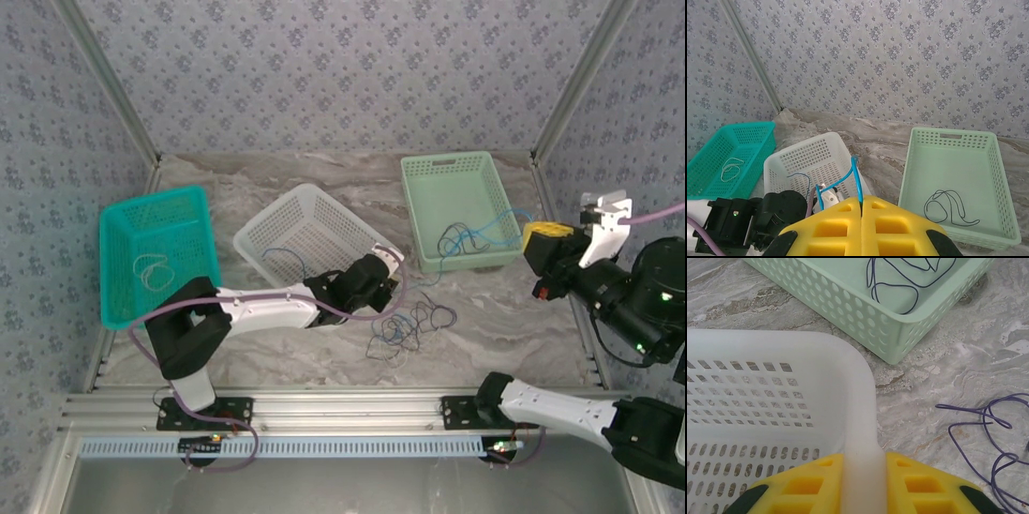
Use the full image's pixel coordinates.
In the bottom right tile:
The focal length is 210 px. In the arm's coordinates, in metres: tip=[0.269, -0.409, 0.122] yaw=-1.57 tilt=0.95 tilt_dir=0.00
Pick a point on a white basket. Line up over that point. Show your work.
White basket: at (860, 434)
Spot straight below the gripper: (863, 464)
Error right in the image ≈ -0.001 m
Error up in the image ≈ 0.011 m
Image right, in the arm's axes = (cos(yaw), sin(yaw)) = (cos(-1.57), sin(-1.57)) = (0.001, -1.000)
Image up, in the arm's axes = (-sin(yaw), cos(yaw)) = (1.000, 0.001)
Move = error right * image right + error up * image up = -0.001 * (0.001, -1.000) + 0.011 * (1.000, 0.001) = (0.011, 0.001) m
Target = tip + move = (0.269, -0.409) + (0.011, 0.001) = (0.280, -0.408) m
Length of the move = sqrt(0.011^2 + 0.001^2) = 0.011 m
Lined up before the move (within 0.02 m)? 0.011 < 0.02, so yes
